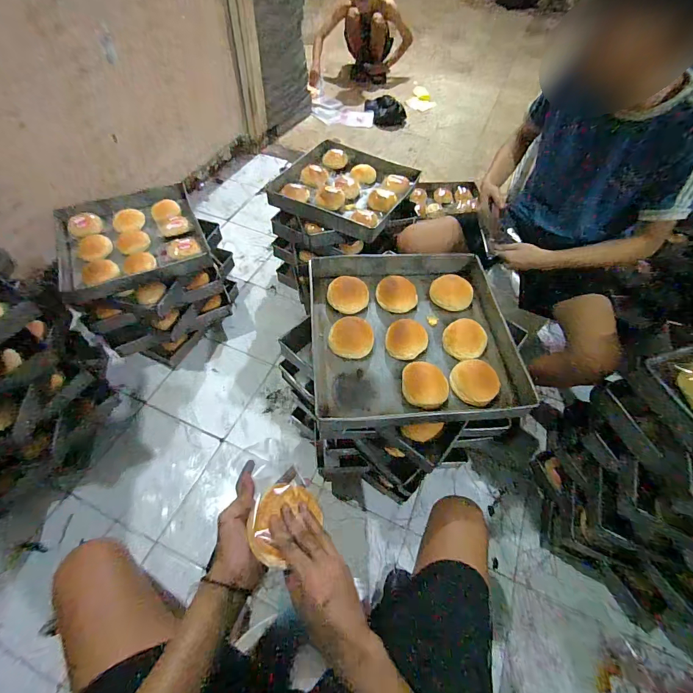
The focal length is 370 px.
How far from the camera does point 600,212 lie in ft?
3.15

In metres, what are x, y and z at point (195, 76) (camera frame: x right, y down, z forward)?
(-0.753, -1.352, 1.802)

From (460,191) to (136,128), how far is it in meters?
1.63

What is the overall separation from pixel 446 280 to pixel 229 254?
2.923ft

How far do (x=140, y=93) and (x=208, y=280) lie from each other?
0.99 metres

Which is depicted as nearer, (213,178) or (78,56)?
(78,56)

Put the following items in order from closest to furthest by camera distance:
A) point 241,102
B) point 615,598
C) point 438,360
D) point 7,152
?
point 438,360, point 615,598, point 7,152, point 241,102

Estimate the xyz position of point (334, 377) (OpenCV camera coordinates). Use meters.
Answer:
(-0.023, 0.062, 0.754)

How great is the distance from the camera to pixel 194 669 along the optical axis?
1.314 feet

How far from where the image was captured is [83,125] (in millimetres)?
1409

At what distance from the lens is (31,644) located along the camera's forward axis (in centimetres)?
99.0

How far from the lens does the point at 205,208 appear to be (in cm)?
197.5

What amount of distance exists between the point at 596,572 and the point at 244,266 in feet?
5.51

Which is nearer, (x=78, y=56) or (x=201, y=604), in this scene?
(x=201, y=604)

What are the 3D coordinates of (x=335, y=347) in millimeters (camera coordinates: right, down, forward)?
(-22, 1, 780)

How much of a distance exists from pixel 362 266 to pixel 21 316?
35.20 inches

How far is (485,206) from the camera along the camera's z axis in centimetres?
101.0

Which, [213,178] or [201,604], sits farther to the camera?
[213,178]

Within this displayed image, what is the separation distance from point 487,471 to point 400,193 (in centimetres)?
98.0

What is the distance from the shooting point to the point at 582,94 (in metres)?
0.91

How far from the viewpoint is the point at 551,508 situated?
1127 mm

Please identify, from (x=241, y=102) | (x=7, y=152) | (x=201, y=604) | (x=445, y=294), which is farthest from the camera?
(x=241, y=102)

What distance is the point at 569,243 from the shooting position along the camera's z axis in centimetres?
105.0
